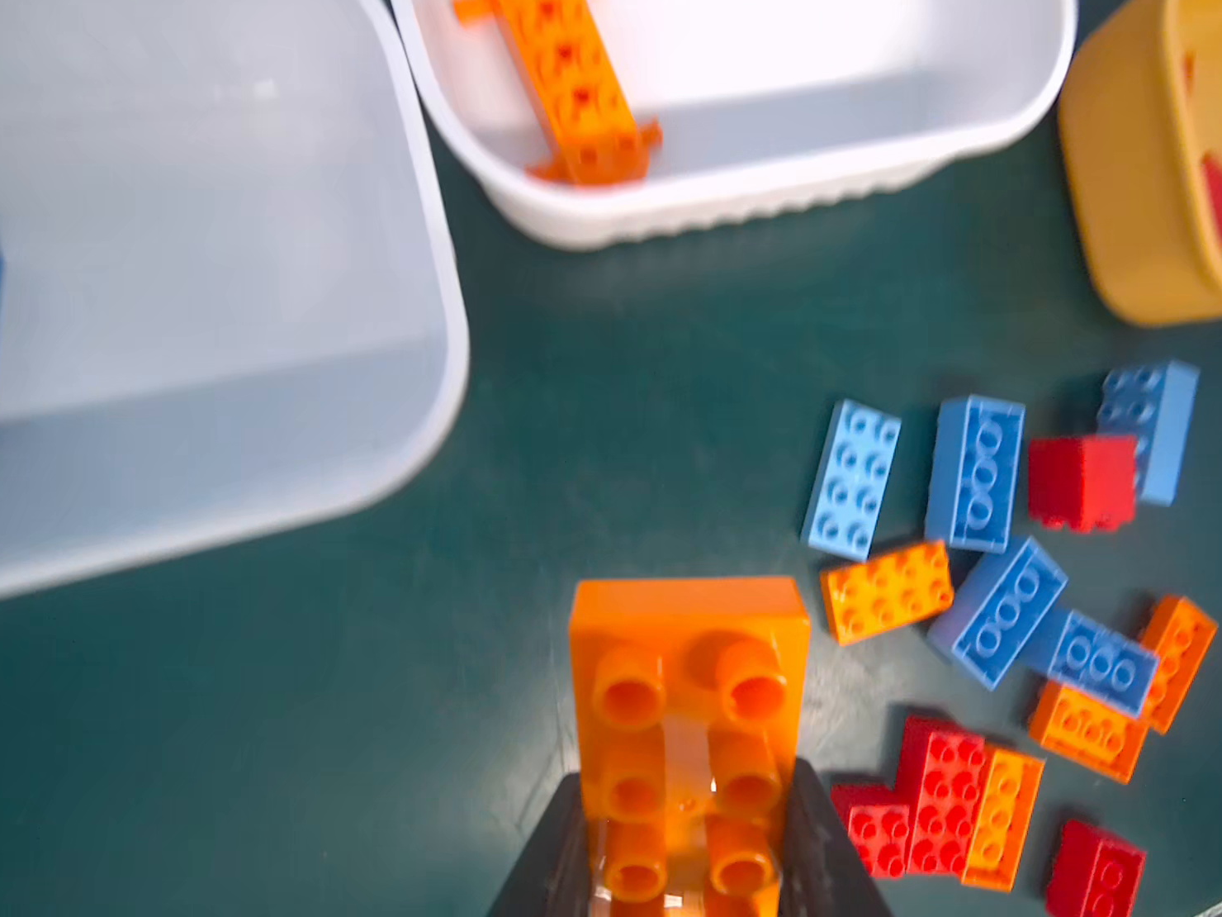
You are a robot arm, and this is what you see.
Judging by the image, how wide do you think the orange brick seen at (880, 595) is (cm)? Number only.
3.4

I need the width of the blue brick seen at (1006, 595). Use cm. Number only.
3.9

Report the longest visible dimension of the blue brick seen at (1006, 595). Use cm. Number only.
6.7

